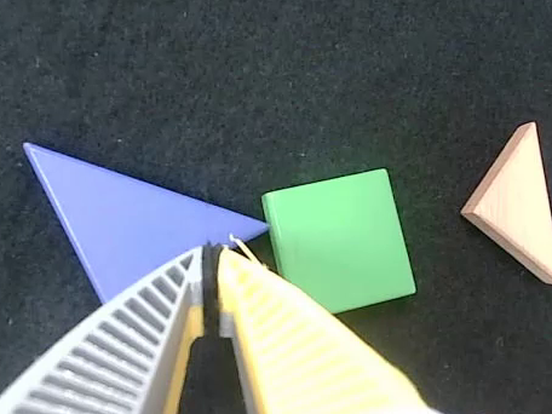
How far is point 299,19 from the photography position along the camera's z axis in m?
0.161

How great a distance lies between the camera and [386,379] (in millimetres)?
90

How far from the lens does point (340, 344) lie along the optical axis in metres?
0.098

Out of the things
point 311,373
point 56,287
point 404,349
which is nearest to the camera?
point 311,373

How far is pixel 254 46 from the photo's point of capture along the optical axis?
157 millimetres

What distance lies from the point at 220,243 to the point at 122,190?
29 millimetres

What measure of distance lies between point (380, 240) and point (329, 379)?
6.6 centimetres

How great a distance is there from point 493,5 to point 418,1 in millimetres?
25

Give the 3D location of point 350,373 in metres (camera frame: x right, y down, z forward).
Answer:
(0.012, 0.027, 0.092)

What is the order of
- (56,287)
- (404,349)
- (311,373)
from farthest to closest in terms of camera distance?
(404,349) > (56,287) > (311,373)

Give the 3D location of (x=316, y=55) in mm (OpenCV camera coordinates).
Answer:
(12, -45, 161)

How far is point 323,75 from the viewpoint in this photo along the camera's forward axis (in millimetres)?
161

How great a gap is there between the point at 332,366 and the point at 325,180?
0.241 ft

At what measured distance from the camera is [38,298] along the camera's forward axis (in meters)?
0.138

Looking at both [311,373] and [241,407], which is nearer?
[311,373]

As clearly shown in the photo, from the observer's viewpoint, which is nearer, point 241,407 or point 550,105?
point 241,407

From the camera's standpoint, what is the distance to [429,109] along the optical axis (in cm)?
16.8

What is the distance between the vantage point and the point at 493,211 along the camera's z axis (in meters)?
0.162

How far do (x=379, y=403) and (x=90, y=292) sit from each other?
85 millimetres

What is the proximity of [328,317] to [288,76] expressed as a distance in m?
0.079

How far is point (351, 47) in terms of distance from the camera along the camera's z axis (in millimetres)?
164

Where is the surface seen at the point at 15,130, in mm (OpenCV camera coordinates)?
(-68, -20, 140)

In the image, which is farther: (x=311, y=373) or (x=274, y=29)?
(x=274, y=29)
